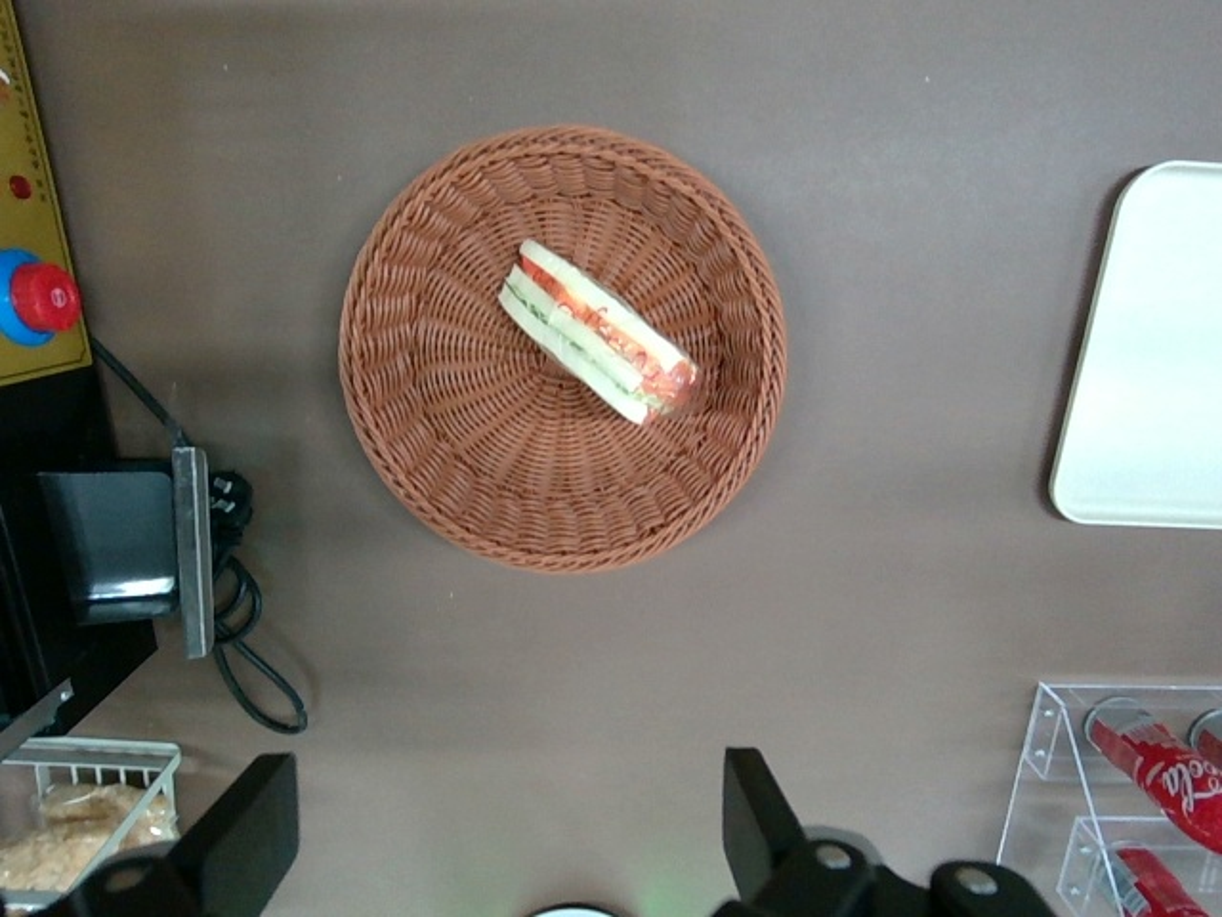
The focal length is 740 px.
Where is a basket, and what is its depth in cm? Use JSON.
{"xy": [459, 461], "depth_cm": 54.9}
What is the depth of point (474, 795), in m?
0.65
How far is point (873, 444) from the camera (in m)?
0.57
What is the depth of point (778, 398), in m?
0.49
